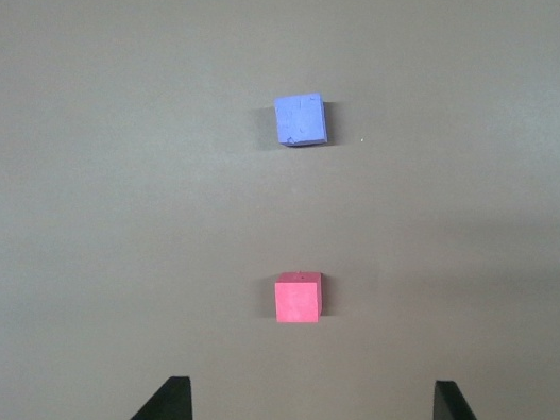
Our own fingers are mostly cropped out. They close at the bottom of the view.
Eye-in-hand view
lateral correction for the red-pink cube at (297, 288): left
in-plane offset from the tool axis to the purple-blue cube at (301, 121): left: 0.04 m and up: 0.19 m
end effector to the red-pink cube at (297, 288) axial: 0.42 m
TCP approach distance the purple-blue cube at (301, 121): 0.39 m
